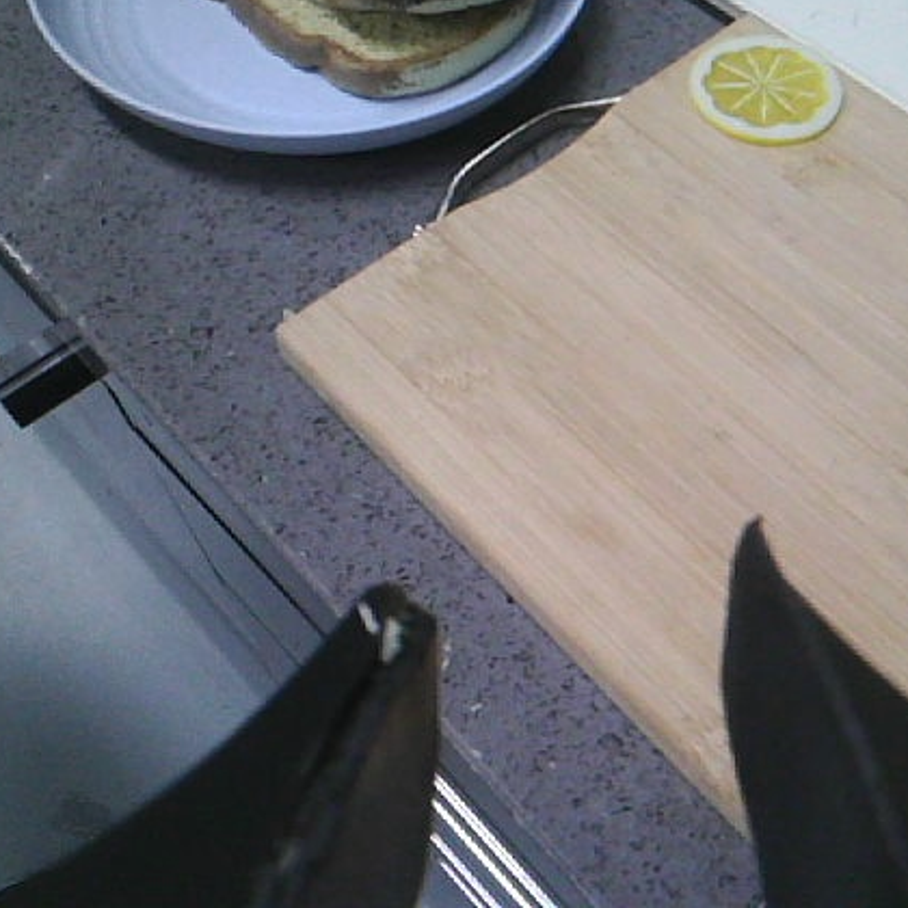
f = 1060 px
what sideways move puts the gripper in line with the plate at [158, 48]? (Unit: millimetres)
It's 164 millimetres to the left.
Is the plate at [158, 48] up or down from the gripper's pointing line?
To aim directly at the plate at [158, 48], the end effector must shift, in its own frame, up.
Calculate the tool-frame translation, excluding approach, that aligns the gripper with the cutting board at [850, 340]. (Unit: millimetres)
Go 93 millimetres to the right and 45 millimetres down.
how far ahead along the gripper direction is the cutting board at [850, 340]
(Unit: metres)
0.235 metres more.
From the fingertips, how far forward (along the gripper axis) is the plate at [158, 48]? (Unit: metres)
Approximately 0.348 metres.
